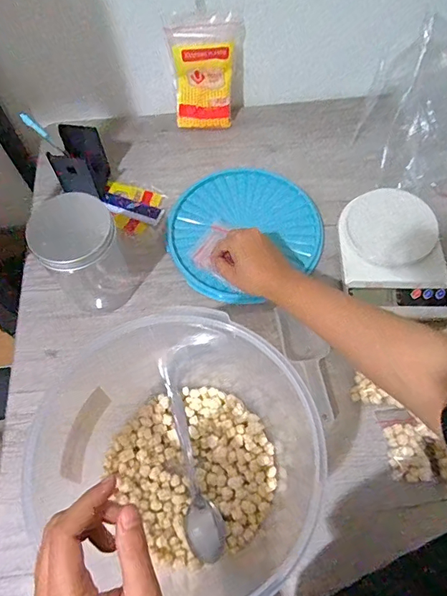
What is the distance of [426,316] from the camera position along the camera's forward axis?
530 mm

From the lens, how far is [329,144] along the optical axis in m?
0.663

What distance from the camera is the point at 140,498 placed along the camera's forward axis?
17.19 inches

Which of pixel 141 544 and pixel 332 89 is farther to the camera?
pixel 332 89

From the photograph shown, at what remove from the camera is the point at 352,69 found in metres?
0.663

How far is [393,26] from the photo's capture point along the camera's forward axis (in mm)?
616

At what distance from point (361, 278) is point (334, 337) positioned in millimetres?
167

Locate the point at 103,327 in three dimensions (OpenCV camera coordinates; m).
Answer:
(-0.153, 0.037, 0.550)

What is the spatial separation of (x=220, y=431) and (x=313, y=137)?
467 mm

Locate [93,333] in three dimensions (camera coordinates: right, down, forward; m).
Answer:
(-0.164, 0.045, 0.545)

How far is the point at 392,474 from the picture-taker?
457mm

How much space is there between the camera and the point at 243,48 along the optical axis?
637 millimetres

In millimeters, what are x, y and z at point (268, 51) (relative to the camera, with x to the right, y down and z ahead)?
(69, -380, 667)

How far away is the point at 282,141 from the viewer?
0.676 metres

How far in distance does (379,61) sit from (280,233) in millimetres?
310

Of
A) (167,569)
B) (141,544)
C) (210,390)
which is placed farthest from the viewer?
(210,390)

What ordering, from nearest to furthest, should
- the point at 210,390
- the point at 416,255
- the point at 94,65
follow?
the point at 210,390, the point at 416,255, the point at 94,65

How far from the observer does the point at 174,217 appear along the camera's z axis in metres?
0.612

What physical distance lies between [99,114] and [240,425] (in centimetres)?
54.9

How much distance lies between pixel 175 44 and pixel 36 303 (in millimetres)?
405

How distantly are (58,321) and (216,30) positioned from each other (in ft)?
1.476

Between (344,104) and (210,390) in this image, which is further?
(344,104)

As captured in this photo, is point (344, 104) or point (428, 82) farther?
point (344, 104)
